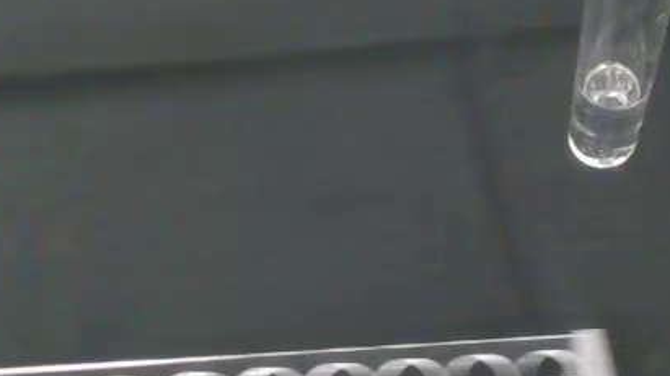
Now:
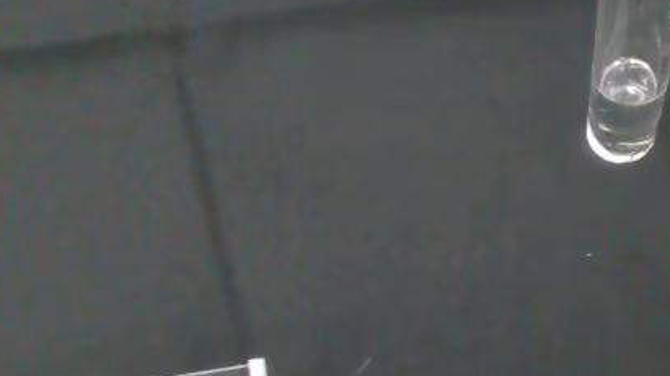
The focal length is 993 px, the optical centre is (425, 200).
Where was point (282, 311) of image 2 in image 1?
[575, 298]
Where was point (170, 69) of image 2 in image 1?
[457, 73]
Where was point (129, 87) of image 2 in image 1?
[420, 88]
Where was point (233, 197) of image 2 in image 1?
[522, 191]
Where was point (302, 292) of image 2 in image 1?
[592, 281]
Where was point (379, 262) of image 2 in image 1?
[666, 258]
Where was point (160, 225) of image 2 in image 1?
[455, 213]
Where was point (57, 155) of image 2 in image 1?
[359, 147]
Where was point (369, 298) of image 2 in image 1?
[659, 291]
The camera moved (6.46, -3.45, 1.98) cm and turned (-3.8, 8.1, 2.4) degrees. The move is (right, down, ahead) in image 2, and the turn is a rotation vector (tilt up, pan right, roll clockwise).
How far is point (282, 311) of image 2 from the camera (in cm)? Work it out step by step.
Same point in image 1: (575, 298)
Lens distortion: small
With the camera's turn undone = (575, 298) rotated by (3.8, -8.1, -2.4) degrees = (436, 228)
Parallax in x = 436 - 282 = 154 px
Pixels from centre = 436 - 425 = 11 px
Depth = (focal length · move right - pixels from centre · move ahead) / parallax = (993 · 6.46 - 11 · 1.98) / 154 = (6414.78 - 21.78) / 154 = 6393 / 154 = 41.5 cm
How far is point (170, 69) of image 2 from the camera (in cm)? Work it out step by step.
Same point in image 1: (457, 73)
Lens distortion: small
With the camera's turn undone = (457, 73) rotated by (3.8, -8.1, -2.4) degrees = (309, 6)
Parallax in x = 309 - 170 = 139 px
Pixels from centre = 309 - 425 = -116 px
Depth = (focal length · move right - pixels from centre · move ahead) / parallax = (993 · 6.46 - (-116) · 1.98) / 139 = (6414.78 - (-229.68)) / 139 = 6644.46 / 139 = 47.8 cm
